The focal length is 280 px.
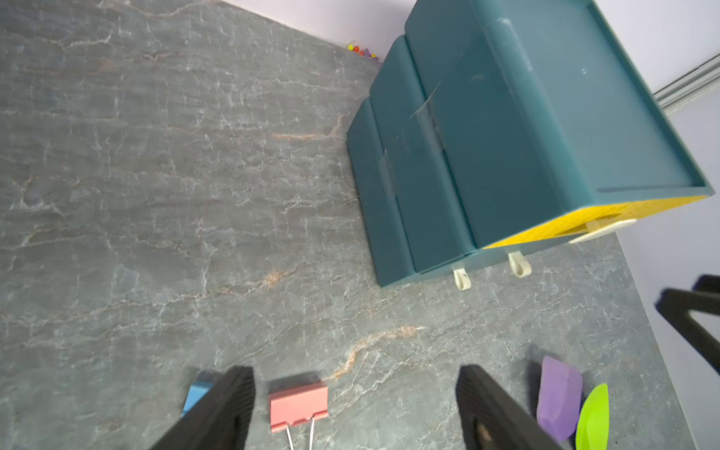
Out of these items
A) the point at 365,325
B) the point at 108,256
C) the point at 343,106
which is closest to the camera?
the point at 108,256

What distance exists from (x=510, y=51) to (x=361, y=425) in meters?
0.316

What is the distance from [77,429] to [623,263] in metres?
0.824

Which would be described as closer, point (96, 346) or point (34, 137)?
point (96, 346)

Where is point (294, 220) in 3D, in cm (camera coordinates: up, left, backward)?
(0.5, 7.6, -31.8)

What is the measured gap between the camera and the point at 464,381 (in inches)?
3.49

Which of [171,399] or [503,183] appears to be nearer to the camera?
[503,183]

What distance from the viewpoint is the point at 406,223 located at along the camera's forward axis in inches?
10.92

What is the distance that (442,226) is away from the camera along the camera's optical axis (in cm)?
23.3

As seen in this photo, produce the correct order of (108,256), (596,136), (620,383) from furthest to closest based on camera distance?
(620,383) > (108,256) > (596,136)

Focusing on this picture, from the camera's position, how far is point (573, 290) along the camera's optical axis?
477mm

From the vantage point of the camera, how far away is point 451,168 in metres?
0.226

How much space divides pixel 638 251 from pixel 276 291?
76.8 centimetres

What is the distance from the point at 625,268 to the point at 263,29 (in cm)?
77.1

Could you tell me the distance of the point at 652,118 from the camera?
23.9 centimetres

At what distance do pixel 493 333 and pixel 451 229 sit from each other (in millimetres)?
228

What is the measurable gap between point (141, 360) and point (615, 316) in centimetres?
68.6

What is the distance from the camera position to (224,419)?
0.078m

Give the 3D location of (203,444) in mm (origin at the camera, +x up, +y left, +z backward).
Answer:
(-50, 39, -67)

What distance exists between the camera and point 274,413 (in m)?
0.236

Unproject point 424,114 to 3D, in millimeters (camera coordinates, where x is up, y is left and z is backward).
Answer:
(90, -56, -243)

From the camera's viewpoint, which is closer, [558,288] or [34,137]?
[34,137]

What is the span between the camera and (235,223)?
0.952ft
